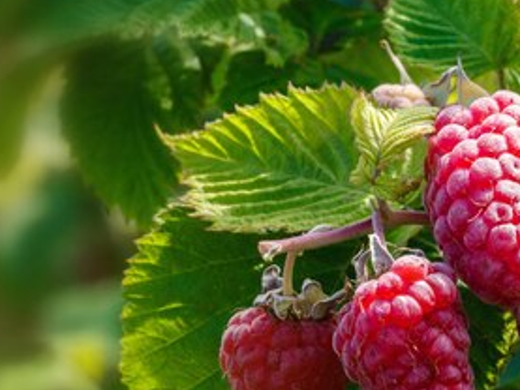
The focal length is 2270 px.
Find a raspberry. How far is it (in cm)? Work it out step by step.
Position in the image: (498, 194)
Endpoints: (492, 96), (505, 306)
Span in the image = √((505 − 492)² + (306 − 96)²) = 210 px
Physical span ≈ 2.3 cm
Distance from the camera = focal length × physical span ÷ span in the image = 2270 × 2.3 ÷ 210 = 24.9 cm
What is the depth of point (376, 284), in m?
0.25
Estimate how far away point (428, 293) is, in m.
0.25
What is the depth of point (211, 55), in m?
0.35
